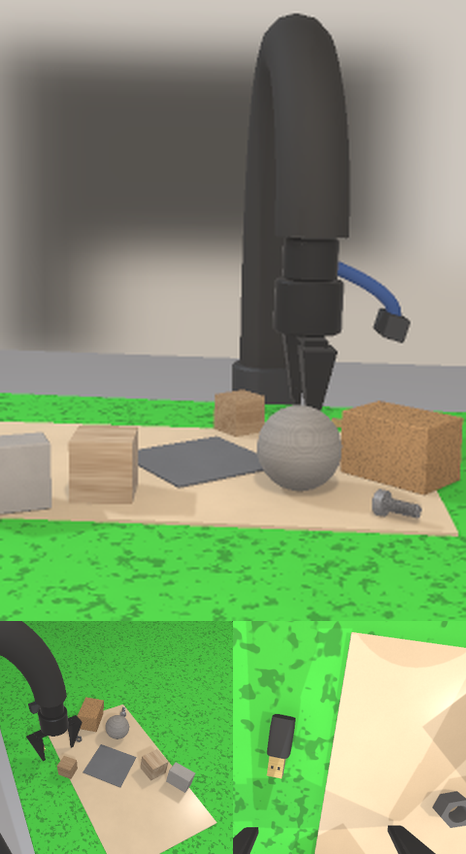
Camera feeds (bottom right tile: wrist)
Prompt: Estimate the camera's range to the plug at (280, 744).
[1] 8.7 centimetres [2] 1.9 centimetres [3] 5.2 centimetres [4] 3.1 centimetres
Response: [1] 8.7 centimetres

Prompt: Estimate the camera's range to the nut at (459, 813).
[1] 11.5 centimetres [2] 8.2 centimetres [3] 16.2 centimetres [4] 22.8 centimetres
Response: [1] 11.5 centimetres

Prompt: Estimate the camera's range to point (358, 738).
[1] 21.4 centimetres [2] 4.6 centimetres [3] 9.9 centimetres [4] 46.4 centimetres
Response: [3] 9.9 centimetres

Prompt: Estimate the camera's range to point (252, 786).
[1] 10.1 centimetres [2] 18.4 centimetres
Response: [1] 10.1 centimetres

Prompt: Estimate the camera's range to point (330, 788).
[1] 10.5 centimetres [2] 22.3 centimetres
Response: [1] 10.5 centimetres

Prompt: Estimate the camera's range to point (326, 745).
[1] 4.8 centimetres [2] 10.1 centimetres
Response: [2] 10.1 centimetres

